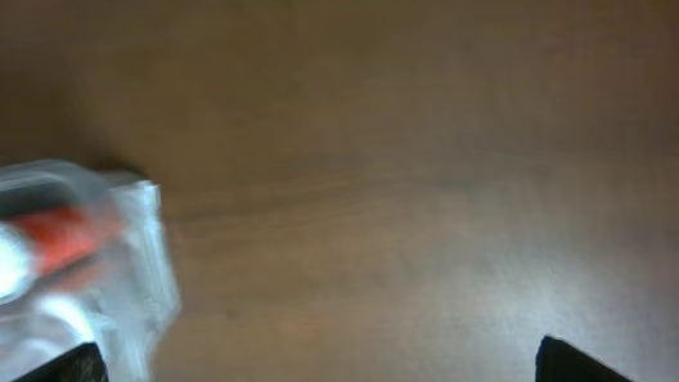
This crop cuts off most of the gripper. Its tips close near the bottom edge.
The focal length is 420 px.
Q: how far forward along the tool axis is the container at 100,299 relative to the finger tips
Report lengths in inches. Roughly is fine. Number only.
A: 4
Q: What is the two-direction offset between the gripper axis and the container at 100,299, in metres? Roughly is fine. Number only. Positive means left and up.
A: (0.11, -0.06)
